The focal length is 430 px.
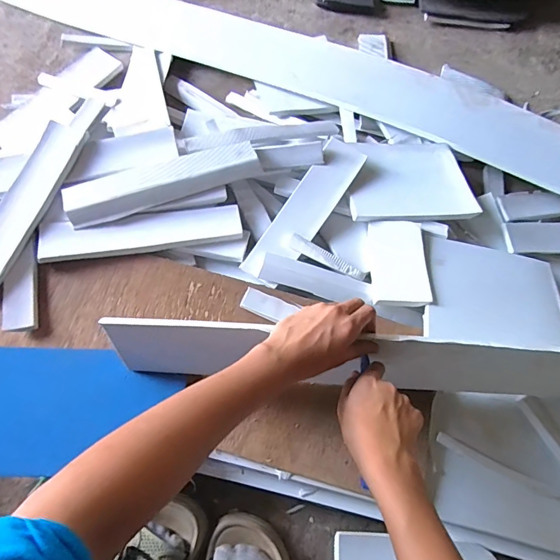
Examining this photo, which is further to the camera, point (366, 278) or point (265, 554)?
point (366, 278)

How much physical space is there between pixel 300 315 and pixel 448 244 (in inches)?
13.80

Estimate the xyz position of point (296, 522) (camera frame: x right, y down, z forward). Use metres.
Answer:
(0.022, 0.323, 0.572)

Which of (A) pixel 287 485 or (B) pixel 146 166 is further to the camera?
(B) pixel 146 166

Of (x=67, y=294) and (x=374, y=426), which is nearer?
(x=374, y=426)

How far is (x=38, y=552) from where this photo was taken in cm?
19.7

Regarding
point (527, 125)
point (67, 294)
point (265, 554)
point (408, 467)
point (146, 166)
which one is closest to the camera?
point (408, 467)

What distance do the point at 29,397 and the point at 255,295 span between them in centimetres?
31.0

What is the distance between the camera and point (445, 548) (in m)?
0.30

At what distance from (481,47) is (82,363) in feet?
3.50

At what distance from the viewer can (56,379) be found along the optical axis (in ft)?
1.79

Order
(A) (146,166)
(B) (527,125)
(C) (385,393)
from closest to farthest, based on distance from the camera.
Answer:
(C) (385,393), (A) (146,166), (B) (527,125)

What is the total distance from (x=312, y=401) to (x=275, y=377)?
0.646 feet

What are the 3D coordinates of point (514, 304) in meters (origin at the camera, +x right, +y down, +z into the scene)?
(0.345, 0.035, 0.630)

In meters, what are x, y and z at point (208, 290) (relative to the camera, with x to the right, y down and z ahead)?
(-0.102, 0.015, 0.610)

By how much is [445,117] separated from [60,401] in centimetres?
81.4

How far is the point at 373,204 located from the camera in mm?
690

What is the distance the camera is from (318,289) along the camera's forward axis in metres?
0.63

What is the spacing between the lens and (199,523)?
531mm

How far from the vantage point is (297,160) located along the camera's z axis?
2.299ft

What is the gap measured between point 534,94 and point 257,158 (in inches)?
26.46

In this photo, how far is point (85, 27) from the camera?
0.95 metres

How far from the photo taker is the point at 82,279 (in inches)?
23.84
